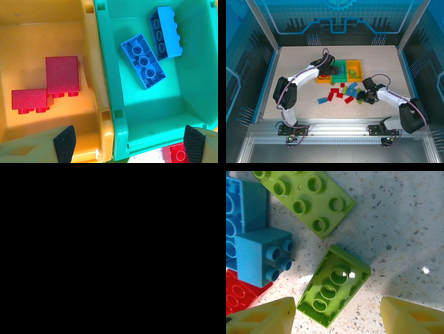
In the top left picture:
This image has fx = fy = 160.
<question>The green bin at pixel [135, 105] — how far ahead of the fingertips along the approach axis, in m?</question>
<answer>0.099</answer>
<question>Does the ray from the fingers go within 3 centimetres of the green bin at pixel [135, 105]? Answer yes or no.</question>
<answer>No</answer>
